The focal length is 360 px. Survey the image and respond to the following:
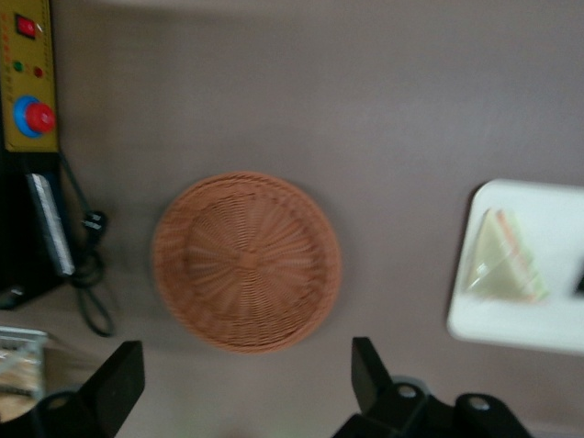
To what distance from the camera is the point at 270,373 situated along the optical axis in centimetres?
64.1

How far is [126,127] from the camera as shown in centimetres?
58.1

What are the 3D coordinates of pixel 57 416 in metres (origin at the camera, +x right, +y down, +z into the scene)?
(-0.061, 0.051, 0.092)

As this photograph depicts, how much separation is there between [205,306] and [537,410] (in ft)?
1.996

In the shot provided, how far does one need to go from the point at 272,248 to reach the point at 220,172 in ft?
0.492

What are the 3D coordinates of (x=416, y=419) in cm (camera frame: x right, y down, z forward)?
(3.3, 5.3, 9.3)

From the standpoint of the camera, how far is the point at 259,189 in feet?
1.801

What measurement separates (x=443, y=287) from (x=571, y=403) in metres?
0.308

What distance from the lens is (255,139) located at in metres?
0.568

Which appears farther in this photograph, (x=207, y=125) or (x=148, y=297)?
(x=148, y=297)

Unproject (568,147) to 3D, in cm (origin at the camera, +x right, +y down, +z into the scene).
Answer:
(41.9, -10.8, 53.4)

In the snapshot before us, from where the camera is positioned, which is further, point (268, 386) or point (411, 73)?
point (268, 386)

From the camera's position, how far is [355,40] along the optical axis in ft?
1.746

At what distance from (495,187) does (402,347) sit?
12.05 inches

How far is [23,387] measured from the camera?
0.668m

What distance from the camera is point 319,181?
0.573 m

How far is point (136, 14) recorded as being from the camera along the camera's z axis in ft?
1.804

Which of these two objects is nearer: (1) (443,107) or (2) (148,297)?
(1) (443,107)

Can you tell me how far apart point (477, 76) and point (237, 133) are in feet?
1.223

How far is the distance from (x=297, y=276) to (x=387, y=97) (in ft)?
1.037

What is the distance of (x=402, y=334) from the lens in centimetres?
60.9
